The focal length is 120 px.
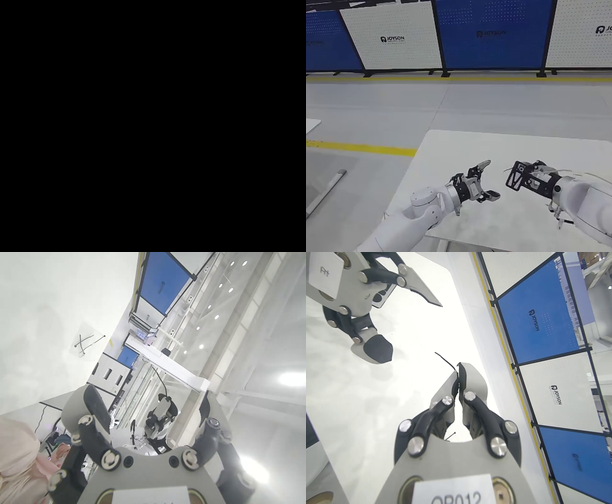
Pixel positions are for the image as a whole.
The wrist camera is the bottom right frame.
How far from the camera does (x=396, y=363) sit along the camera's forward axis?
0.31 metres

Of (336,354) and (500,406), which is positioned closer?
(336,354)

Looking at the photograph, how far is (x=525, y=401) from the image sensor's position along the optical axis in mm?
2314

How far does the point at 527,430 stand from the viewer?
216.0 centimetres

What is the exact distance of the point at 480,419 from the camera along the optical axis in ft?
0.23

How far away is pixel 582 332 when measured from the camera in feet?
5.12

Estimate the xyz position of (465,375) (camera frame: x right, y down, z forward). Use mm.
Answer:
(5, 2, 107)

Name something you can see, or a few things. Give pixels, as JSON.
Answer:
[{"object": "zip tie", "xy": [446, 361]}]

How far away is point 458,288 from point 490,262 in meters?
1.12

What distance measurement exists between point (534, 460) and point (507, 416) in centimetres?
111.0

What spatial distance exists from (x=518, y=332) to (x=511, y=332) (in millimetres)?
137

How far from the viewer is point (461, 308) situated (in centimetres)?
56.9

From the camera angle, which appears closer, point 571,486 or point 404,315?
point 404,315

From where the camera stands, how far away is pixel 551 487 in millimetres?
2198

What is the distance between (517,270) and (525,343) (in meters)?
1.25

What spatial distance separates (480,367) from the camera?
1.902ft

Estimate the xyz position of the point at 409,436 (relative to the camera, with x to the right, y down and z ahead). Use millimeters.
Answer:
(-31, 39, 66)

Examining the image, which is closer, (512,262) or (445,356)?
(445,356)
